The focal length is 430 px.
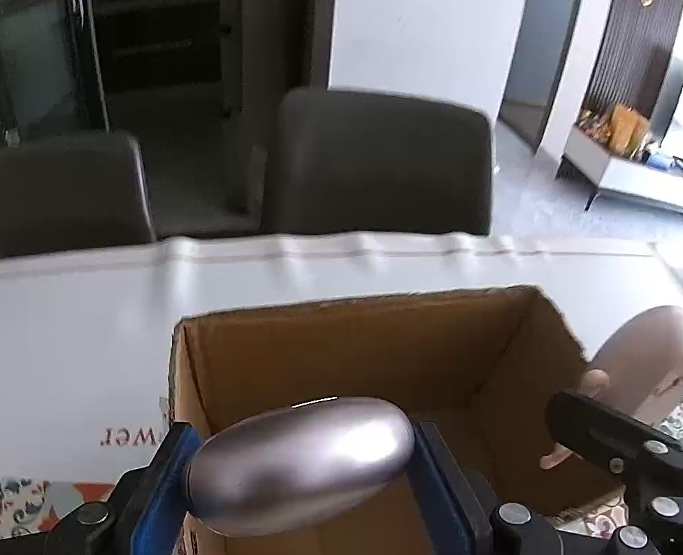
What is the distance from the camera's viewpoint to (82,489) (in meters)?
0.268

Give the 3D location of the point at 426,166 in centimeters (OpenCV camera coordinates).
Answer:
(14.0, -18.3, 68.5)

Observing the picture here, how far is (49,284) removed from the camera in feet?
1.397

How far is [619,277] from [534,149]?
8.540 feet

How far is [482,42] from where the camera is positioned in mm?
1177

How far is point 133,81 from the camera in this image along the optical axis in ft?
8.725

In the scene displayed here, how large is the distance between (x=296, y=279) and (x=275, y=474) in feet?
1.298

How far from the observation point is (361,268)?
499 millimetres

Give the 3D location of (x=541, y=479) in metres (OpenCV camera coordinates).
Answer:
(0.144, 0.136, 0.254)

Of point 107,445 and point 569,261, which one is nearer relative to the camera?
point 107,445

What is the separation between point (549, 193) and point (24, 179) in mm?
2588

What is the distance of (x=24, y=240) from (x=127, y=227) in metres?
0.164

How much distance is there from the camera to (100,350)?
371mm

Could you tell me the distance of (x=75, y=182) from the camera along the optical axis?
47.7 cm

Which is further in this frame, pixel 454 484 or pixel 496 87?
pixel 496 87

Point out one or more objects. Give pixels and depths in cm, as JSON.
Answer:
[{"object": "worktop", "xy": [26, 364], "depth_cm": 34.3}, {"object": "silver egg", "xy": [299, 465], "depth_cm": 8.4}]

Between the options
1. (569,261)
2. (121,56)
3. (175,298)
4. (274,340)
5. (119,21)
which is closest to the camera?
(274,340)

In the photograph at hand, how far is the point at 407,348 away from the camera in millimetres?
271
